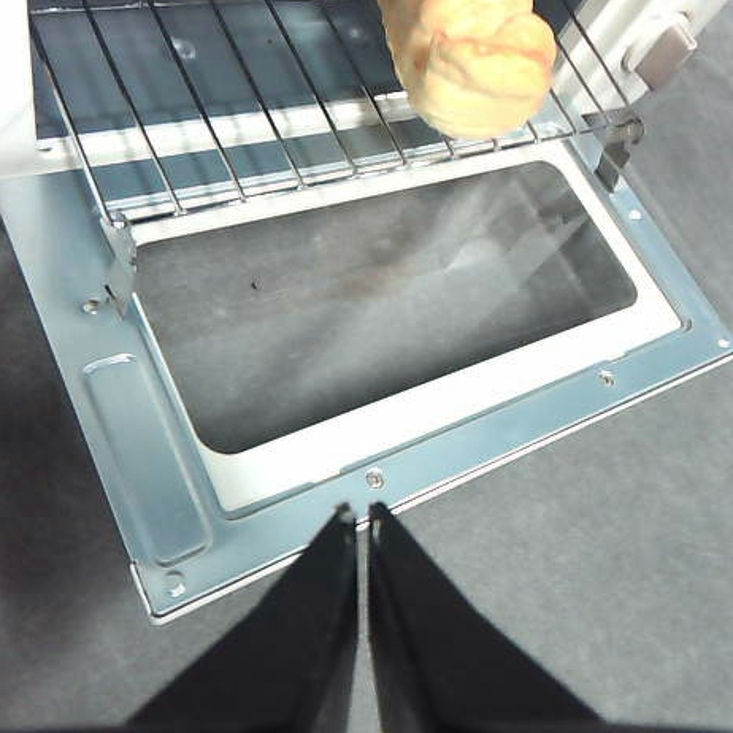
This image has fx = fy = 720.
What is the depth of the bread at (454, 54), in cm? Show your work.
True span ≈ 6.7 cm
Opposite edges: (392, 54), (556, 54)
Apparent span = 556 − 392 = 164 px
Depth = focal length × true span / apparent span = 720 × 6.7 / 164 = 29.4 cm
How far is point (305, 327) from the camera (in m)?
0.323
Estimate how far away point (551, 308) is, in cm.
37.9
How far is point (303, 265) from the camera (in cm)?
33.8
